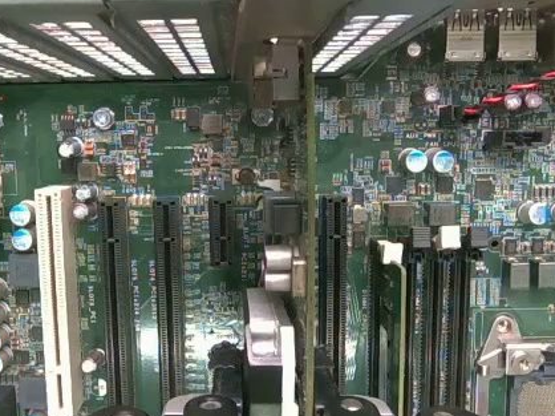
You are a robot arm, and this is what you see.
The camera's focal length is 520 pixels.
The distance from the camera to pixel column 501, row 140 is 19.8 cm.
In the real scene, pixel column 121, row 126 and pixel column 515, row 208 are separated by 15.2 cm, point to point.
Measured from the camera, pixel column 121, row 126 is 19.0 cm away.
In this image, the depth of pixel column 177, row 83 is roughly 18.9 cm.
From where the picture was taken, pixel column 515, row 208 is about 20.4 cm away.
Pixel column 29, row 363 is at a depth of 19.8 cm.
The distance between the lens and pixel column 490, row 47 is 18.3 cm.
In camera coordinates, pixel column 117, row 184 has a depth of 19.2 cm.
